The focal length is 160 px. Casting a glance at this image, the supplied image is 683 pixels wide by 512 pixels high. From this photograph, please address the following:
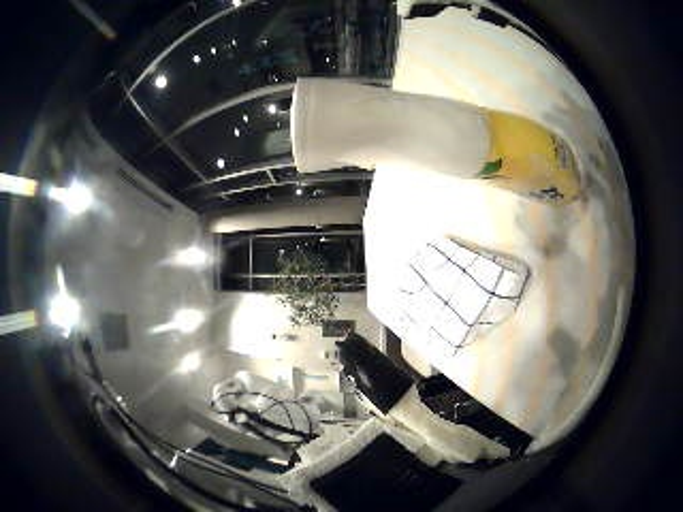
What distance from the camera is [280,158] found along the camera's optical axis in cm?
230.5

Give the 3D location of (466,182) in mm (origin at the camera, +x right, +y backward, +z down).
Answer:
(229, -232, -125)

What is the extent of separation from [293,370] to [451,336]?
366.7cm

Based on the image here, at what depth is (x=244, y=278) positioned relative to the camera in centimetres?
339.4

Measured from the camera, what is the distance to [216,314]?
302.0cm

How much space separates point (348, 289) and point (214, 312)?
3168 millimetres

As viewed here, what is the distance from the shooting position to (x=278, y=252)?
354.9cm

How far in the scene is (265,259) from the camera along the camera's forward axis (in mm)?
3505

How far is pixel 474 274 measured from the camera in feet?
0.552

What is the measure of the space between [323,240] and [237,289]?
7.520 feet

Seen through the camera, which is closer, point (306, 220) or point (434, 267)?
point (434, 267)

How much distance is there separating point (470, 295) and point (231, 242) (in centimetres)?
443.2

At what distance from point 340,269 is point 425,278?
3249mm

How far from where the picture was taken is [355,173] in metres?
2.784

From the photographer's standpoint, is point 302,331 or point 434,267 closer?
point 434,267

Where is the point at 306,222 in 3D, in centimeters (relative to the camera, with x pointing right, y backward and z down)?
(-62.6, -301.5, -53.5)

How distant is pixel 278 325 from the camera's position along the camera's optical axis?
10.078ft

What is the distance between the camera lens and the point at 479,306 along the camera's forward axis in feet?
0.509

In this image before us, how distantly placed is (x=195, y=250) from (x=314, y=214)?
2706 millimetres

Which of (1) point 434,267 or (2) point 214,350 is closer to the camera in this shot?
(1) point 434,267

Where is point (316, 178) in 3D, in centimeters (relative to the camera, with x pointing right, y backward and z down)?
(-39.9, -272.6, -129.9)
